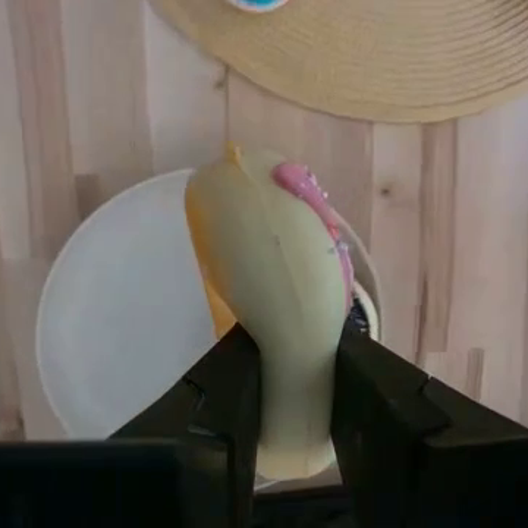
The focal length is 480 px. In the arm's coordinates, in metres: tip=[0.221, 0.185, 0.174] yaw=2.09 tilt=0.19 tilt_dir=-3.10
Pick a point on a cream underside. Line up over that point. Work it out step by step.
Cream underside: pixel (279, 354)
Where the gripper would land: (300, 343)
Gap right in the picture: about -0.007 m
Gap up in the picture: about 0.005 m, ignoring height (the point only appears below the landing spot because of the viewpoint)
Picture right, in the arm's axes = (cos(yaw), sin(yaw)) = (cos(2.09), sin(2.09)) = (-0.496, 0.868)
Picture up, in the arm's axes = (-sin(yaw), cos(yaw)) = (-0.868, -0.496)
Move = gap right * picture right + gap up * picture up = -0.007 * (-0.496, 0.868) + 0.005 * (-0.868, -0.496) = (-0.001, -0.009) m
Target = tip + move = (0.221, 0.185) + (-0.001, -0.009) = (0.220, 0.176) m
Length of the move = sqrt((-0.001)^2 + (-0.009)^2) = 0.009 m
Lined up before the move (within 0.02 m)? 0.009 < 0.02, so yes
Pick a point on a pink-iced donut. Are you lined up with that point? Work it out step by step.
Pink-iced donut: pixel (272, 264)
Where the gripper would land: (300, 343)
Gap right in the picture: about -0.008 m
Gap up in the picture: about 0.022 m
Picture right, in the arm's axes = (cos(yaw), sin(yaw)) = (cos(2.09), sin(2.09)) = (-0.496, 0.868)
Picture up, in the arm's axes = (-sin(yaw), cos(yaw)) = (-0.868, -0.496)
Move = gap right * picture right + gap up * picture up = -0.008 * (-0.496, 0.868) + 0.022 * (-0.868, -0.496) = (-0.015, -0.018) m
Target = tip + move = (0.221, 0.185) + (-0.015, -0.018) = (0.206, 0.167) m
Length of the move = sqrt((-0.015)^2 + (-0.018)^2) = 0.023 m
Lined up (within 0.02 m)? 0.023 >= 0.02, so no
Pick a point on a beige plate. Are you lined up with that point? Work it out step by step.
Beige plate: pixel (119, 332)
Where the gripper would land: (300, 343)
Gap right in the picture: about -0.075 m
Gap up in the picture: about -0.055 m, ignoring height (the point only appears above the landing spot because of the viewpoint)
Picture right, in the arm's axes = (cos(yaw), sin(yaw)) = (cos(2.09), sin(2.09)) = (-0.496, 0.868)
Picture up, in the arm's axes = (-sin(yaw), cos(yaw)) = (-0.868, -0.496)
Move = gap right * picture right + gap up * picture up = -0.075 * (-0.496, 0.868) + (-0.055) * (-0.868, -0.496) = (0.085, -0.038) m
Target = tip + move = (0.221, 0.185) + (0.085, -0.038) = (0.306, 0.147) m
Length of the move = sqrt(0.085^2 + (-0.038)^2) = 0.093 m
Lined up (within 0.02 m)? 0.093 >= 0.02, so no
